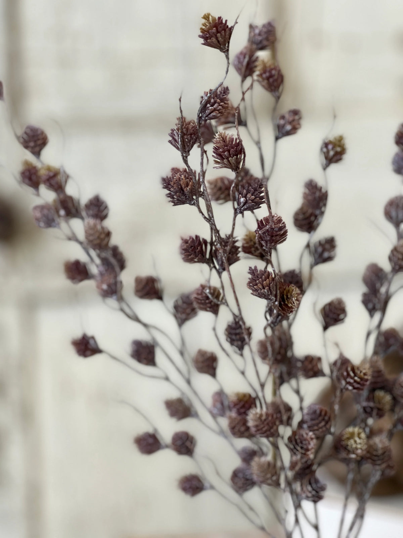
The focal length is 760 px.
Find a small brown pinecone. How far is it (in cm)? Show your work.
Location: (228, 152)
Edge pixels: (220, 130), (235, 173)
Span in the image = sqrt((235 - 220)^2 + (173 - 130)^2) = 46 px
Actual span: about 2.6 cm
Distance = focal length * actual span / span in the image = 760 * 2.6 / 46 = 43.0 cm
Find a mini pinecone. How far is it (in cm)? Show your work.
Location: (237, 335)
Edge pixels: (232, 319), (242, 351)
Span in the image = sqrt((242 - 232)^2 + (351 - 319)^2) = 34 px
Actual span: about 2.3 cm
Distance = focal length * actual span / span in the image = 760 * 2.3 / 34 = 51.4 cm
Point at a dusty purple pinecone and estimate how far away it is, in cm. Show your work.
Location: (215, 33)
Edge pixels: (205, 13), (227, 52)
Span in the image = sqrt((227 - 205)^2 + (52 - 13)^2) = 45 px
Actual span: about 2.7 cm
Distance = focal length * actual span / span in the image = 760 * 2.7 / 45 = 45.6 cm
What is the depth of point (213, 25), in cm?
44.9
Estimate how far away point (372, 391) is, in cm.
59.4
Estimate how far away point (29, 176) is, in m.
0.57
